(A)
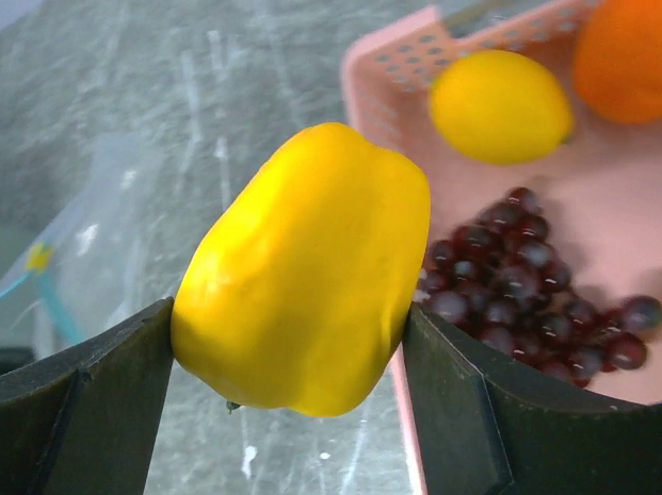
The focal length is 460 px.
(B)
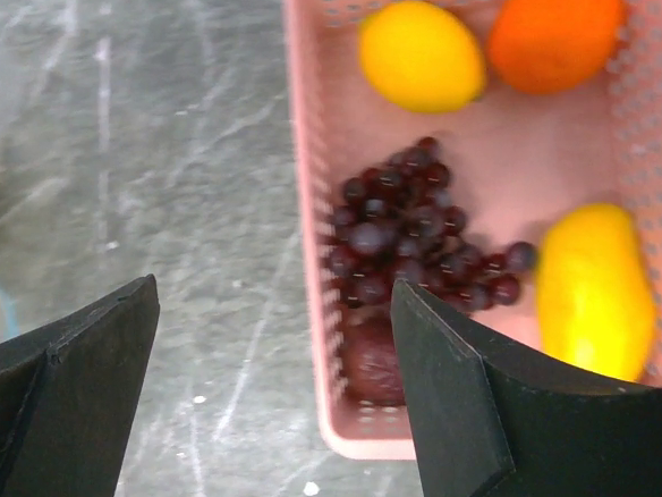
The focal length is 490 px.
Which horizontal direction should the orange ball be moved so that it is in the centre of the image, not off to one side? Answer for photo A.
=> left
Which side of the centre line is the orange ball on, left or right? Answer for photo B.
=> right
